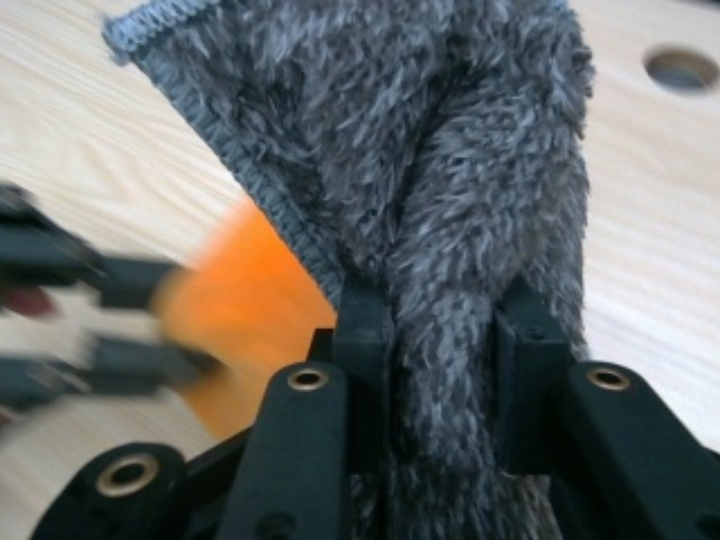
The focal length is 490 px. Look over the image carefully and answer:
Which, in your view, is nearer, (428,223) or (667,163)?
(428,223)

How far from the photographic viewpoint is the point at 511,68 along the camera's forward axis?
0.084 meters

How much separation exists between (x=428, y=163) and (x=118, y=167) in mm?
288

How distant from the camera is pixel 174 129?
0.333 metres

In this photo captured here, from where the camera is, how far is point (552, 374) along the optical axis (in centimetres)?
7.3

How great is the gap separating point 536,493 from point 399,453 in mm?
25

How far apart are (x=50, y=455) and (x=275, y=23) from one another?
0.230 m

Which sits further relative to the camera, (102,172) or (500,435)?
(102,172)

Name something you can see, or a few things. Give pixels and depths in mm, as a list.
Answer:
- grey fuzzy cloth (417, 158): 89 mm

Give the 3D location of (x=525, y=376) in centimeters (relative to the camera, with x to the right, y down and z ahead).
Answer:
(2.5, 1.6, 7.3)

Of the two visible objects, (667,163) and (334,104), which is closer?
(334,104)

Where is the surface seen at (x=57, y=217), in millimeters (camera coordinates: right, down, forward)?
(-181, -32, 302)

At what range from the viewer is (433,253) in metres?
0.083

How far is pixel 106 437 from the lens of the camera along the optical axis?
0.750 ft

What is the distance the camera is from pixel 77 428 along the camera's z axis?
232 millimetres

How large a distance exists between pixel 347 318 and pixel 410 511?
0.033 m

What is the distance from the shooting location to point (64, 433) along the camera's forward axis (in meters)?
0.232

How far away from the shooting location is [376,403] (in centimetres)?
7.5
